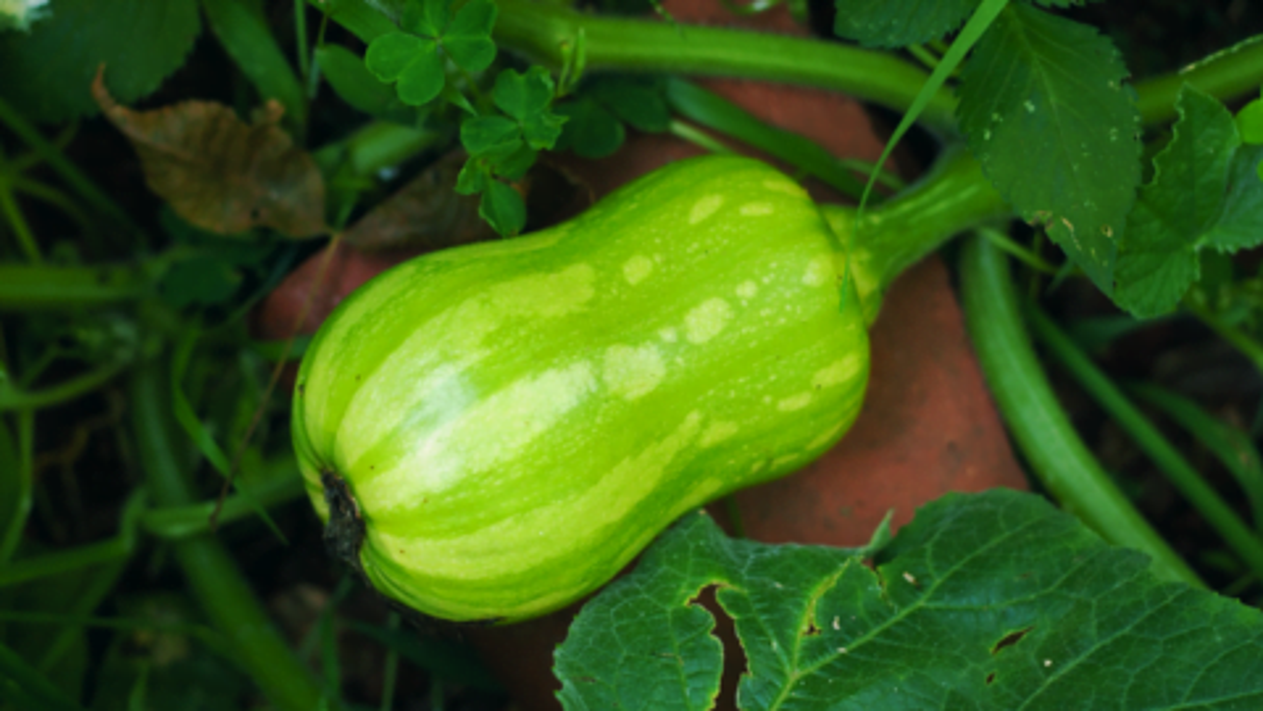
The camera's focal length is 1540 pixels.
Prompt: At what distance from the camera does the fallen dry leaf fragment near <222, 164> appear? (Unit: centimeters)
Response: 51.6 centimeters

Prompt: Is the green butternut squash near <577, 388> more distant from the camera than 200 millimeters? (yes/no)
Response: Yes

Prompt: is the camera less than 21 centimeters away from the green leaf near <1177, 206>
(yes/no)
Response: No

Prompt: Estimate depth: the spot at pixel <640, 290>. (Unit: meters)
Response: 0.452 meters

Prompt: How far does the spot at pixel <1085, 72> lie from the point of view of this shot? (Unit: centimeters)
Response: 44.7 centimeters

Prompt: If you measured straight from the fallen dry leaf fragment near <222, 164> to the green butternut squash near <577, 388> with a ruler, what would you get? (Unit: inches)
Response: 6.4 inches

